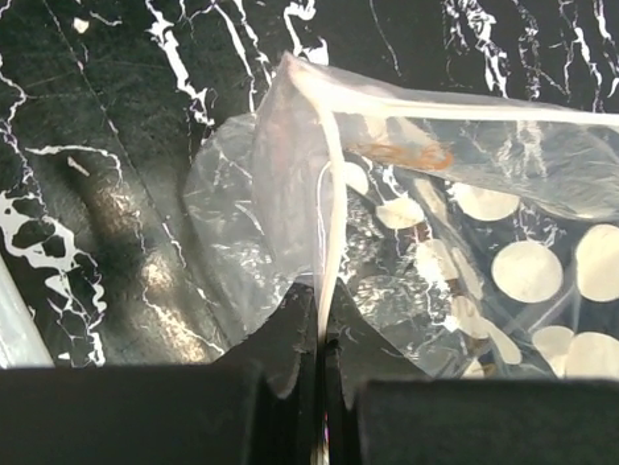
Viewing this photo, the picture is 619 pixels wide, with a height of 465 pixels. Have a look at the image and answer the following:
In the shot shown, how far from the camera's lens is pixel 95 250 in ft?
0.804

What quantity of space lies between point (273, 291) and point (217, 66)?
0.123 metres

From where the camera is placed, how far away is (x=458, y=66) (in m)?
0.343

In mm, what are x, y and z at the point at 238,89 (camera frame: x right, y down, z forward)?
(-38, -76, 273)

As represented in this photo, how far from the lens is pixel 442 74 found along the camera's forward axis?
337mm

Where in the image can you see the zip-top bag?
(503,226)

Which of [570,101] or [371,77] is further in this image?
[570,101]

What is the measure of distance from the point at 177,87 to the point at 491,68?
224 mm

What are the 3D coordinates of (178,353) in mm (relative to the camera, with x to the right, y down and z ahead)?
(-66, 61, 266)

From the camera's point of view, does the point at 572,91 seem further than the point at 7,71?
Yes

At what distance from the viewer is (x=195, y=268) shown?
0.268 meters

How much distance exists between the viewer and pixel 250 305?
0.925 feet

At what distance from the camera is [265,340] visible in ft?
0.308

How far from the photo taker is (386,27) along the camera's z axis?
31.5 cm

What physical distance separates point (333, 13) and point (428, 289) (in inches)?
6.91

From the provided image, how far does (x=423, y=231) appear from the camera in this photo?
0.315 m

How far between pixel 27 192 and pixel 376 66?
0.668 feet

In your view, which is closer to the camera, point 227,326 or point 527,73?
point 227,326
